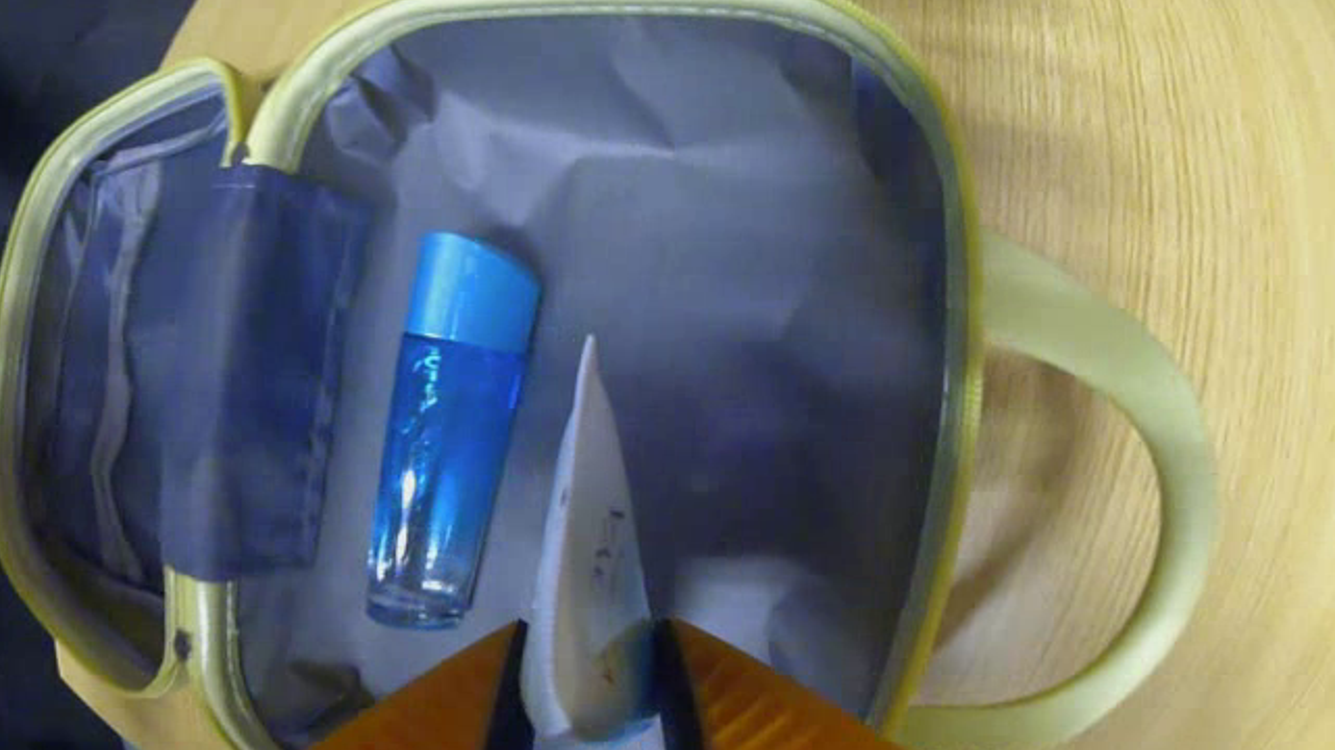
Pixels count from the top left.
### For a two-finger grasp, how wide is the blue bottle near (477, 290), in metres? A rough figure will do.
The blue bottle near (477, 290): about 0.04 metres.

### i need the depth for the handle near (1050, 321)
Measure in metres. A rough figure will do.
Maybe 0.13 metres.

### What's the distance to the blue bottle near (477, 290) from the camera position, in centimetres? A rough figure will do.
Roughly 20 centimetres from the viewpoint.

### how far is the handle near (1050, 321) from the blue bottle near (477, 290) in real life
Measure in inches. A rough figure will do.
About 6 inches apart.

